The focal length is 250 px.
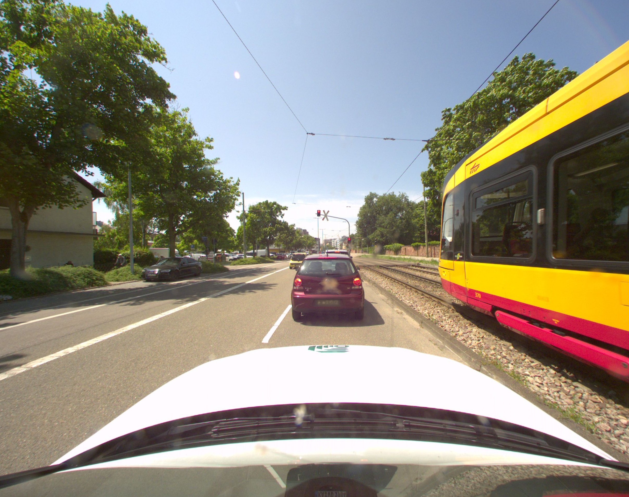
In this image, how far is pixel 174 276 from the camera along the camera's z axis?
1611 cm

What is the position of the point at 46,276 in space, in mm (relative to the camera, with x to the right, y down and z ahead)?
(-11751, 1197, 11602)

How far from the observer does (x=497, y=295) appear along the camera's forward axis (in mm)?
3879

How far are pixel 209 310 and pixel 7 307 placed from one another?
25.0 ft

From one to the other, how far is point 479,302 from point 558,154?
263 centimetres

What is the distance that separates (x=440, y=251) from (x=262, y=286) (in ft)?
25.0

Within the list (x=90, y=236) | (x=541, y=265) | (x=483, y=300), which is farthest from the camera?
(x=90, y=236)

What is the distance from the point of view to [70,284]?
12.2 meters

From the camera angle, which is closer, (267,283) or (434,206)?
(434,206)

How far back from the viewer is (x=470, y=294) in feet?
15.3

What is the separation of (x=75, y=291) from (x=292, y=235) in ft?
201

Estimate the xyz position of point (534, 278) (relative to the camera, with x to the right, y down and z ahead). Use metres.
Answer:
(2.84, 0.39, 3.12)

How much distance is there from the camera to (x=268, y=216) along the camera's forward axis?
4928 centimetres

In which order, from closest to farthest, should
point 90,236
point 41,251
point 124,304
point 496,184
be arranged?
point 496,184 → point 124,304 → point 41,251 → point 90,236

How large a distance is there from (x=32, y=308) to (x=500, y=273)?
1312 cm

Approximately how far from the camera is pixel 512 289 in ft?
11.5

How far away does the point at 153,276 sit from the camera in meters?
15.3

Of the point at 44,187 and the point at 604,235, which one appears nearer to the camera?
the point at 604,235

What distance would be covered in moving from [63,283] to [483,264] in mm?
16383

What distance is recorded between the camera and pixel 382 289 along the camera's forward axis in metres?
9.26

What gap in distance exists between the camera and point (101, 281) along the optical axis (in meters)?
13.7

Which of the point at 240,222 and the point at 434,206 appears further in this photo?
the point at 240,222

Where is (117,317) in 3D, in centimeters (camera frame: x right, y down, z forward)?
(-478, 165, 634)
